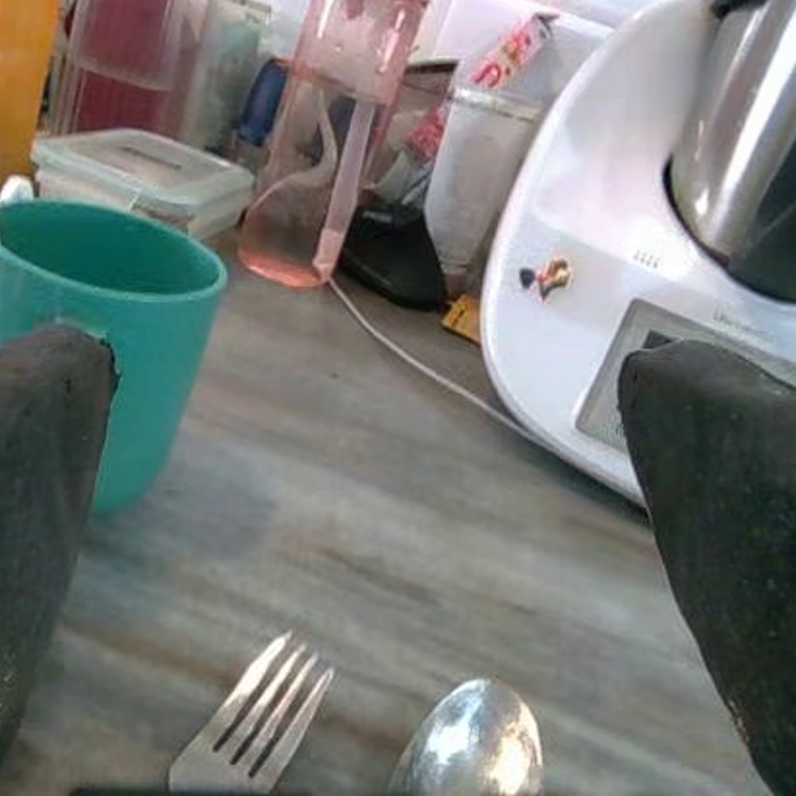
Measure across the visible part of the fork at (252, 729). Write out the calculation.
Actual span ≈ 2.4 cm
Endpoints: (221, 705), (292, 759)
Apparent span = √((292 − 221)² + (759 − 705)²) = 89 px
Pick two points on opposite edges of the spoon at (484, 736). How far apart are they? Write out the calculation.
Actual span ≈ 3.4 cm
Endpoints: (413, 736), (539, 736)
Apparent span = 539 − 413 = 126 px
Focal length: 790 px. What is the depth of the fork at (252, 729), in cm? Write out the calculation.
Depth = focal length × actual span / apparent span = 790 × 2.4 / 89 = 21.3 cm
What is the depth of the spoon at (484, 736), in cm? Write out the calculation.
Depth = focal length × actual span / apparent span = 790 × 3.4 / 126 = 21.3 cm
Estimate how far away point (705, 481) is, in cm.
8.2
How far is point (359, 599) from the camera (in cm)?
28.3
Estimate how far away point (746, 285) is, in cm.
43.6
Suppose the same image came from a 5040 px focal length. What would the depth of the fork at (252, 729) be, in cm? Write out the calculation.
Depth = focal length × actual span / apparent span = 5040 × 2.4 / 89 = 135.9 cm
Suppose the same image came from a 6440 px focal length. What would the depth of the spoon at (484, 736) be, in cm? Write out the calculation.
Depth = focal length × actual span / apparent span = 6440 × 3.4 / 126 = 173.8 cm
